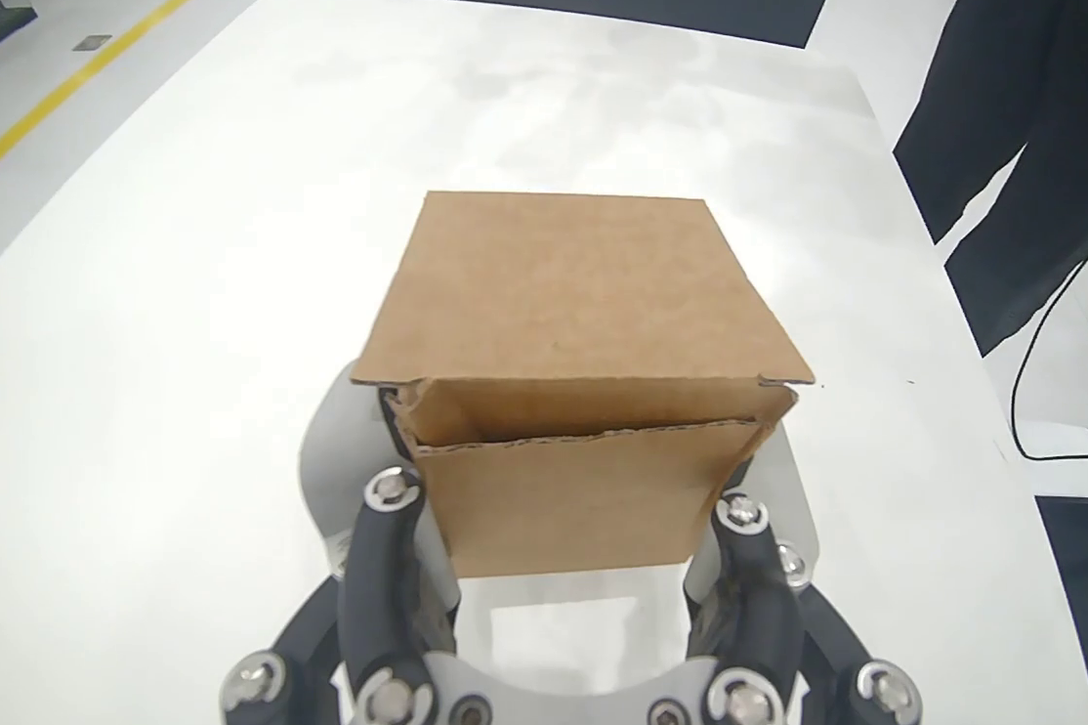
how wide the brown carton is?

80 mm

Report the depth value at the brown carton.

87 mm

